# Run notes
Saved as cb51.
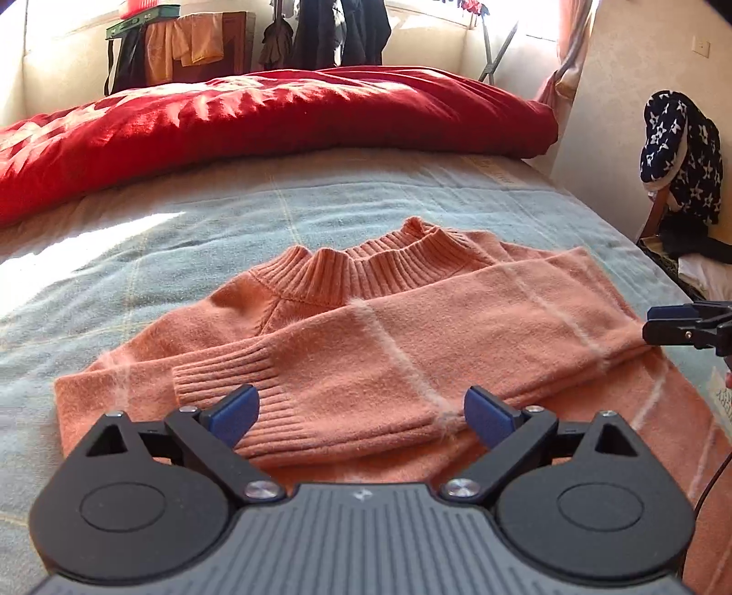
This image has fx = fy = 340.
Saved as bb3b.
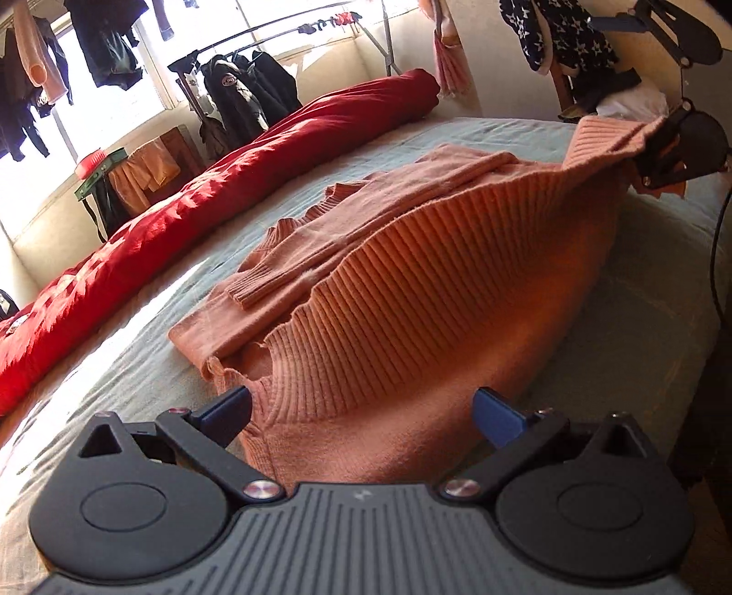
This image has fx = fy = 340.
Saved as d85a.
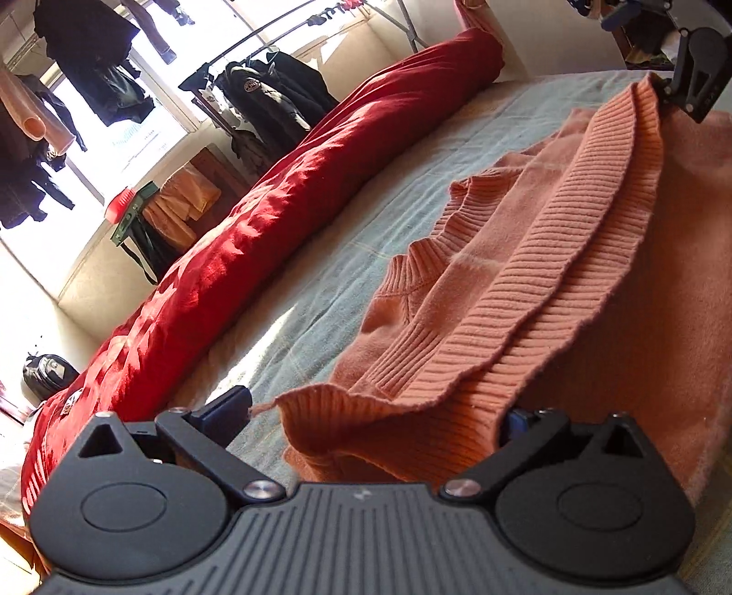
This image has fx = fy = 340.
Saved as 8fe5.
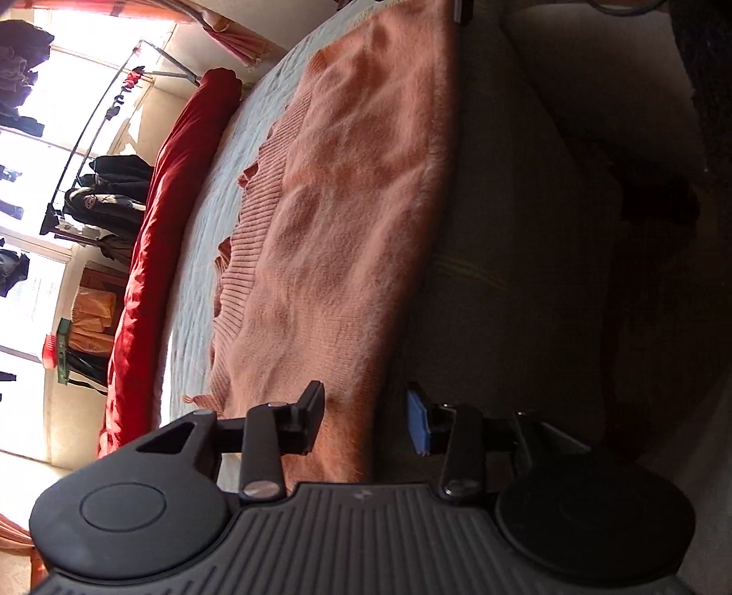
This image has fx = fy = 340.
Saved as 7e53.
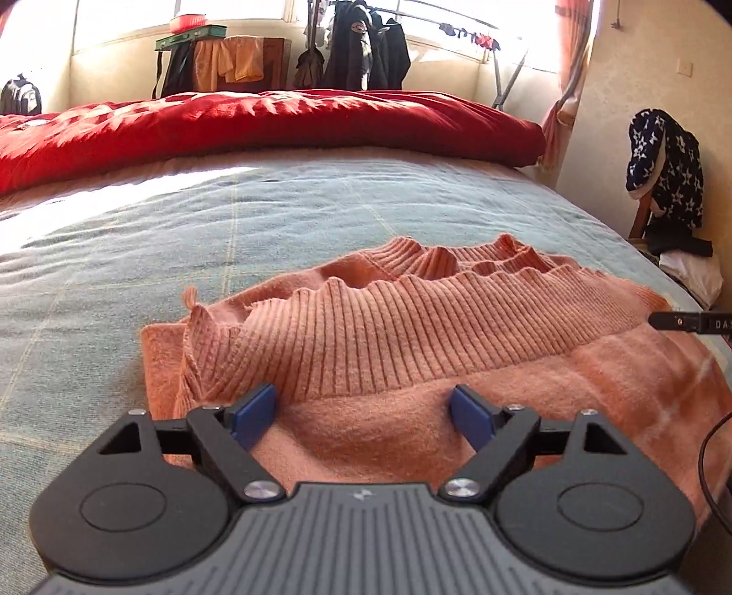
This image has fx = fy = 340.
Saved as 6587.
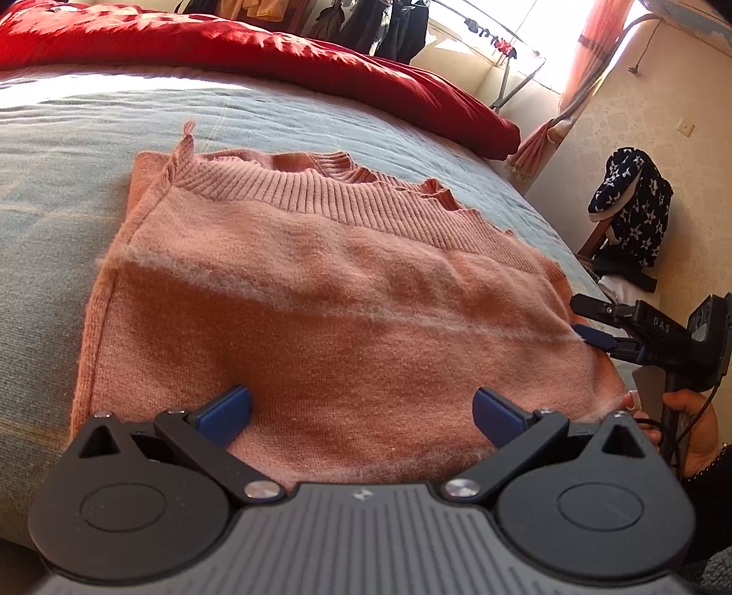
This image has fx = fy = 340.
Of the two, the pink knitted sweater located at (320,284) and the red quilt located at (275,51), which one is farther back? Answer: My answer is the red quilt.
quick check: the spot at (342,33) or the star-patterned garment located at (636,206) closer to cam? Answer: That would be the star-patterned garment located at (636,206).
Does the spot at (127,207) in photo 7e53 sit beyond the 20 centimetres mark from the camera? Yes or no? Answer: Yes.
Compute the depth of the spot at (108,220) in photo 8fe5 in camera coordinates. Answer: It's about 127.0 centimetres away.
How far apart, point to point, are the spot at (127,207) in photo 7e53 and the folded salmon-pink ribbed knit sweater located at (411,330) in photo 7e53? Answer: Just about 40.5 centimetres.
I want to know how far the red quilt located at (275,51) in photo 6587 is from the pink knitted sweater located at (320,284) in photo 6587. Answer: Straight line: 66.9 centimetres.
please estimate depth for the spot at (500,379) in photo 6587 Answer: Somewhere near 21.1 centimetres.
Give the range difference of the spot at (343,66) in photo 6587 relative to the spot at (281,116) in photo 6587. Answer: Approximately 19.3 centimetres.
